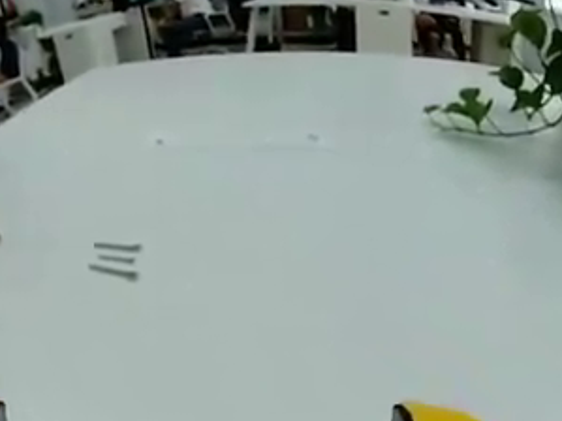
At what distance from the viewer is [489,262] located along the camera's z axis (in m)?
0.34

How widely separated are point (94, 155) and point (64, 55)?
3.20m

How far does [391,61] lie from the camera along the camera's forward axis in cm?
95.2

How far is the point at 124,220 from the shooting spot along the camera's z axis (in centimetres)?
39.8

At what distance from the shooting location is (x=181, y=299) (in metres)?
0.30

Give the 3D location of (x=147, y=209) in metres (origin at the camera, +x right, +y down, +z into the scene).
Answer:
(-0.144, -0.002, 0.416)

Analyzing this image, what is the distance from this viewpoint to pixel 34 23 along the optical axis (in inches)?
129.59

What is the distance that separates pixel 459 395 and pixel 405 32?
282.4 cm

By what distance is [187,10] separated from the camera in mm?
3888

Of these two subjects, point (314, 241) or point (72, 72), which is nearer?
point (314, 241)

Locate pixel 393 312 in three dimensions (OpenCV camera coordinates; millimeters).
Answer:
(89, 76, 292)

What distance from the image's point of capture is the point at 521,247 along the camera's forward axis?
0.35 m

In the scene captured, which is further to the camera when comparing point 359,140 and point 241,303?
point 359,140

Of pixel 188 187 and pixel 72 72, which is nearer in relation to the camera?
pixel 188 187

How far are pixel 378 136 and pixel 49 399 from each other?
1.672ft

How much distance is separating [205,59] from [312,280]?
2.895ft

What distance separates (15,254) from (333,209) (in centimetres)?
33.7

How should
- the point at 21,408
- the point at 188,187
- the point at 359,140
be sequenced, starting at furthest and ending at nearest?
the point at 359,140
the point at 188,187
the point at 21,408

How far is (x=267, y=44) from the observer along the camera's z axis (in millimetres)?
4163

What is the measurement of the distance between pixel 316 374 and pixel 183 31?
4364 mm

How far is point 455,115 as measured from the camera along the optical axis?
0.63 m

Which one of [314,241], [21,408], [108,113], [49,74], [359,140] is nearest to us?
[21,408]

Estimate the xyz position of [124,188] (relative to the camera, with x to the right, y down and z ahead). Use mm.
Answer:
(-186, -28, 454)
